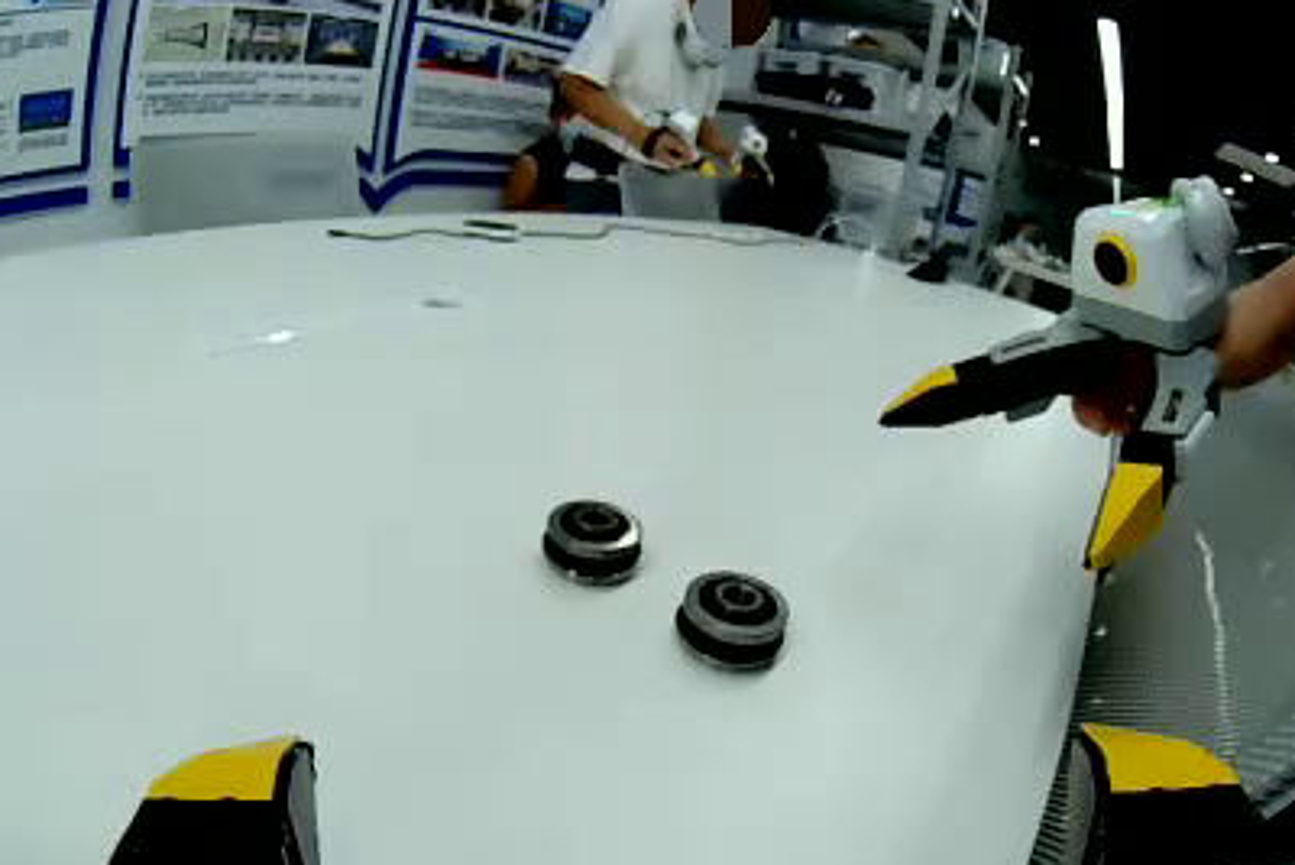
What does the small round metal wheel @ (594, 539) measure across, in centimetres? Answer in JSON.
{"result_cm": 4.0}
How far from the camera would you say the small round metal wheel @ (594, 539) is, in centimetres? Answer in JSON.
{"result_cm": 28.5}
